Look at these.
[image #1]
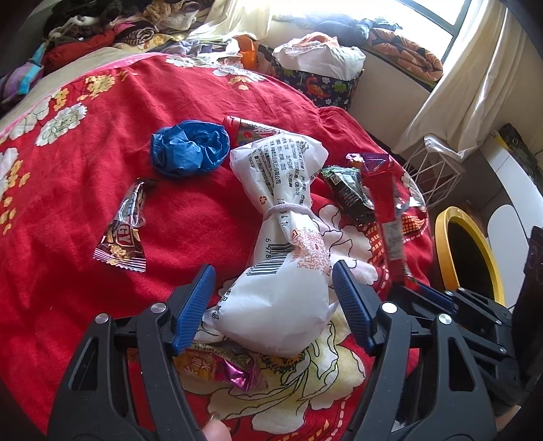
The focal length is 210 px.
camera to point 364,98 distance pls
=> approximately 1.221 meters
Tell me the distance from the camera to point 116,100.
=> approximately 0.233 meters
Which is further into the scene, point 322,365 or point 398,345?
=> point 322,365
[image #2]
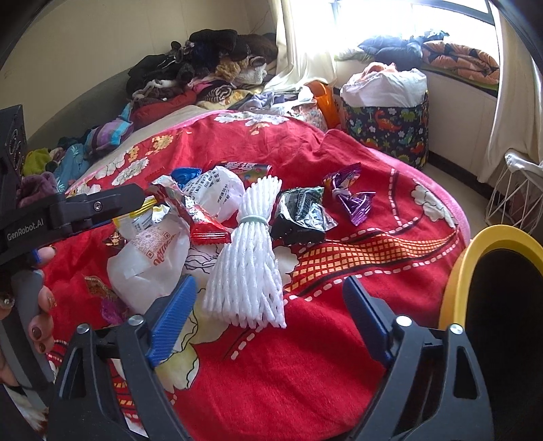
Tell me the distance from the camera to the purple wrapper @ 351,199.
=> approximately 0.199 meters
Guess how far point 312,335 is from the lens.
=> approximately 0.123 meters
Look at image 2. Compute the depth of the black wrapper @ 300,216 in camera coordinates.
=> approximately 0.184 meters
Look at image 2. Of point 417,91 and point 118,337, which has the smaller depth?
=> point 118,337
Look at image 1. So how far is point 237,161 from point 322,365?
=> approximately 0.164 meters
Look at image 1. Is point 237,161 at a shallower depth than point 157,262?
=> no
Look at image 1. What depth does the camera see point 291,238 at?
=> approximately 0.108 meters
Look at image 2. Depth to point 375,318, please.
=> approximately 0.072 meters
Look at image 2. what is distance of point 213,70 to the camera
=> approximately 1.345 meters
